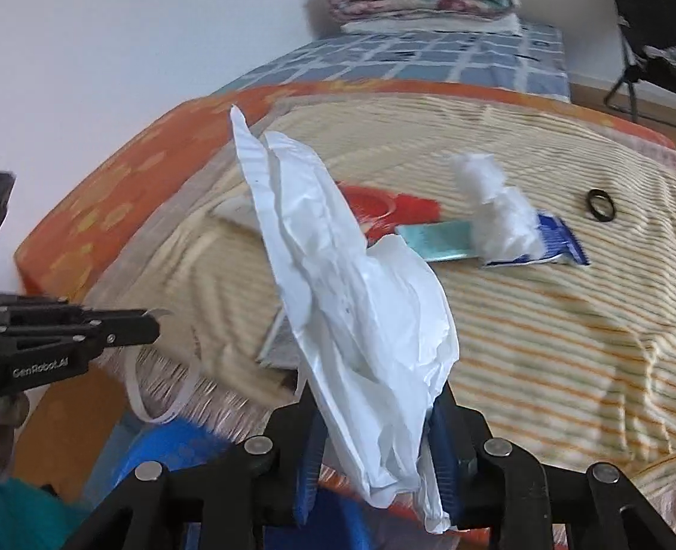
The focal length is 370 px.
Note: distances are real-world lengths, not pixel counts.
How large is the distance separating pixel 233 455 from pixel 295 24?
158.4cm

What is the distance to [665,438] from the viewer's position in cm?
15.0

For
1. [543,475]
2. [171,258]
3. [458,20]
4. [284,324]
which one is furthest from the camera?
[458,20]

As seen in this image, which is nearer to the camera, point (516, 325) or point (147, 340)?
point (147, 340)

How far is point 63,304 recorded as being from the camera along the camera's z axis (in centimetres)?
19.9

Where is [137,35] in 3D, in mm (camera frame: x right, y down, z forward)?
(-571, -656, 745)

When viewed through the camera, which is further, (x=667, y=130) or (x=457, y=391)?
(x=667, y=130)

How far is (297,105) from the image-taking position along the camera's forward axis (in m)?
0.578

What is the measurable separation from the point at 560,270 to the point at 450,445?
0.803 feet

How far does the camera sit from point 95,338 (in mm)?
175

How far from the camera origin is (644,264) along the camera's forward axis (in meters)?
0.244

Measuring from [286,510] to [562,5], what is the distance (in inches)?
76.68

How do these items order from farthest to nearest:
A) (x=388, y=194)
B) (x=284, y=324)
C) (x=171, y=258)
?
1. (x=171, y=258)
2. (x=388, y=194)
3. (x=284, y=324)

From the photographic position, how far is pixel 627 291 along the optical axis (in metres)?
0.233

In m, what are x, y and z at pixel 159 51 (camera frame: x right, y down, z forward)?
(-0.529, -0.637, 0.828)

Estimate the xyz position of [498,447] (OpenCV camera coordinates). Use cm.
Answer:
(3.6, 4.0, 7.1)

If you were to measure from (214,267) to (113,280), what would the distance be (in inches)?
6.09

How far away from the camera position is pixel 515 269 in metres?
0.267

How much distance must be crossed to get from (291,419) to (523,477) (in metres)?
0.057

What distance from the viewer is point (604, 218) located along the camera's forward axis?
284mm

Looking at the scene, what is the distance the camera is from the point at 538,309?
0.787 feet

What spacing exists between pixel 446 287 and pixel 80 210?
2.310 ft

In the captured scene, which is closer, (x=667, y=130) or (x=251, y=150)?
(x=251, y=150)
